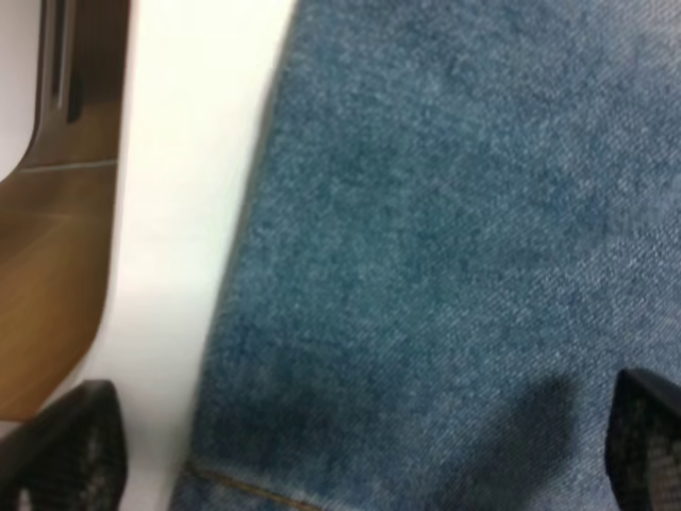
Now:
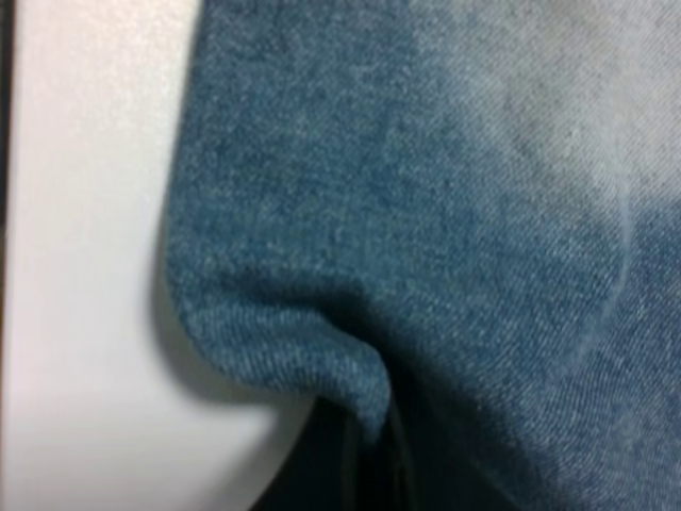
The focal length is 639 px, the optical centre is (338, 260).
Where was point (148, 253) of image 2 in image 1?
[273, 65]
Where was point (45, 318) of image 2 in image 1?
[170, 122]
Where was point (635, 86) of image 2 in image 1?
out of view
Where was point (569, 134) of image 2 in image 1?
out of view
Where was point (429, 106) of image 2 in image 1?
out of view
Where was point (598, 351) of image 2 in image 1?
out of view
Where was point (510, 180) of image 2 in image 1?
[649, 19]
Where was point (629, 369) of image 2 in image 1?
out of view
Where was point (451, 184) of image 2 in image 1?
[589, 17]
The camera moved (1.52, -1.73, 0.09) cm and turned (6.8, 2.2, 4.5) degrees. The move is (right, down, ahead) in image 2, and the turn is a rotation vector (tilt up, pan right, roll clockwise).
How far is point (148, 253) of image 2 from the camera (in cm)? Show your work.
Match in image 1: (273, 65)
Lens distortion: small
Corrected for the turn = (273, 65) rotated by (-6.8, -2.2, -4.5) degrees = (238, 151)
Parallax in y = 151 − 253 = -102 px
Pixels from centre = 151 − 260 = -109 px
Depth = (focal length × move down − pixels from centre × move ahead) / parallax = (639 × (-1.73) − (-109) × 0.09) / (-102) = (-1105.47 − (-9.81)) / (-102) = -1095.66 / (-102) = 10.7 cm
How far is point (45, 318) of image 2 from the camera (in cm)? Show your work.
Match in image 1: (170, 122)
Lens distortion: small
Corrected for the turn = (170, 122) rotated by (-6.8, -2.2, -4.5) degrees = (139, 213)
Parallax in y = 213 − 318 = -105 px
Pixels from centre = 213 − 260 = -47 px
Depth = (focal length × move down − pixels from centre × move ahead) / parallax = (639 × (-1.73) − (-47) × 0.09) / (-105) = (-1105.47 − (-4.23)) / (-105) = -1101.24 / (-105) = 10.5 cm
